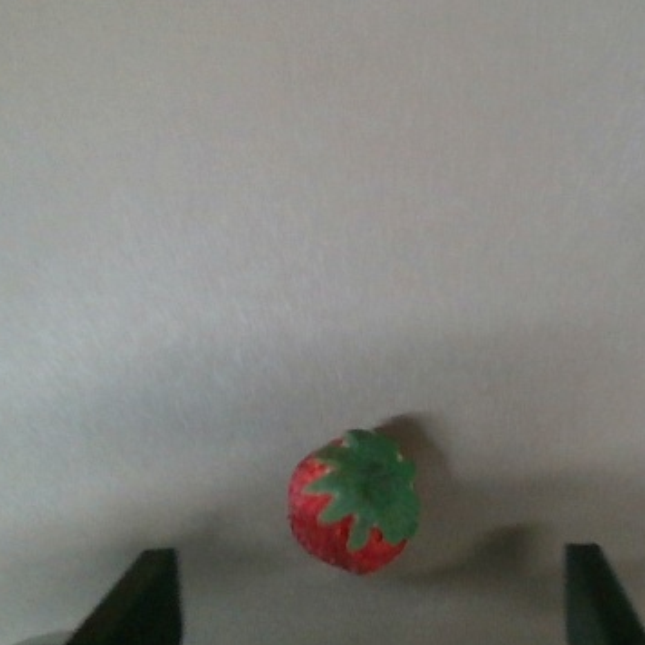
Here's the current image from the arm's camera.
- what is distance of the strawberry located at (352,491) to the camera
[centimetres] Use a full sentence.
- The strawberry located at (352,491) sits 15.6 centimetres from the camera.
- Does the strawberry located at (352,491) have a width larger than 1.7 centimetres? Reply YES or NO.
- YES
